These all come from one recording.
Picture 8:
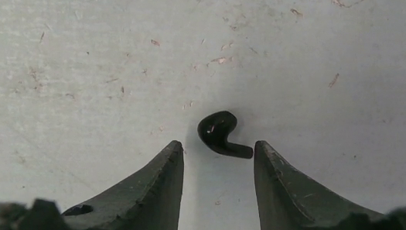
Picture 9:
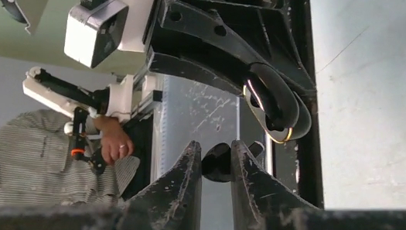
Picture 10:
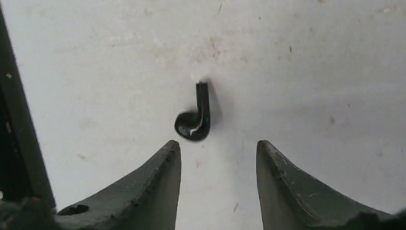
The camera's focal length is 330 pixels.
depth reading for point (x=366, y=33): 0.152 m
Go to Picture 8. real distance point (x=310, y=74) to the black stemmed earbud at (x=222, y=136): 0.050 m
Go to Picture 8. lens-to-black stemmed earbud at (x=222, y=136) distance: 0.156 m
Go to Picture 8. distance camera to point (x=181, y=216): 0.176 m
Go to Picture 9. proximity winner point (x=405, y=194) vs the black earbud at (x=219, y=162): the black earbud at (x=219, y=162)
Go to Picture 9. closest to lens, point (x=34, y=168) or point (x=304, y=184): point (x=304, y=184)
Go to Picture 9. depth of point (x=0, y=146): 1.091 m
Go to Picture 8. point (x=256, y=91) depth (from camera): 0.154 m
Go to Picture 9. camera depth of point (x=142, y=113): 0.988 m
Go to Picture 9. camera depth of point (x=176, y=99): 0.755 m
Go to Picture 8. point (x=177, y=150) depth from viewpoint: 0.129 m
